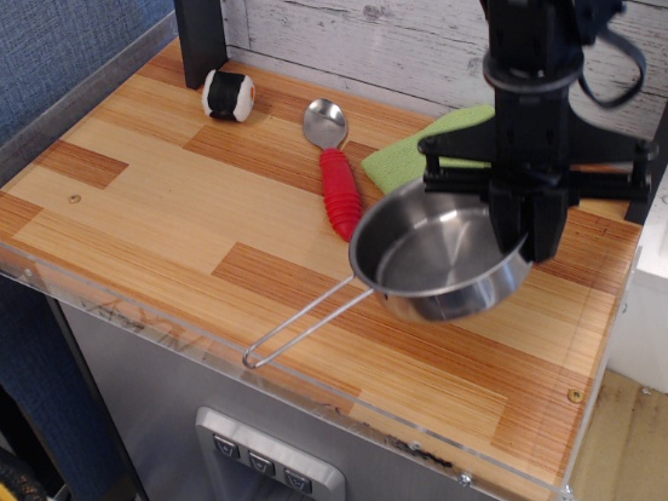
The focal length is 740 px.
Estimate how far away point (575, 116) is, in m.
0.341
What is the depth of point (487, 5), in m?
0.297
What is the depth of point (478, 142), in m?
0.340
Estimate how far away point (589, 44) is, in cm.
28.5
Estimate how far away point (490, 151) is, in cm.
33.4
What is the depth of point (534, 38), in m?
0.281
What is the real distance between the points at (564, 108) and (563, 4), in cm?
4.7
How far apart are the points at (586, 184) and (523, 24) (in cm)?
9.1
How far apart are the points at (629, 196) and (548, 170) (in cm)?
3.7
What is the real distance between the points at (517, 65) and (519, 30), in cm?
1.6
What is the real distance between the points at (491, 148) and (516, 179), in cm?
2.1
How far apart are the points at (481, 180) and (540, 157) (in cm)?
3.5
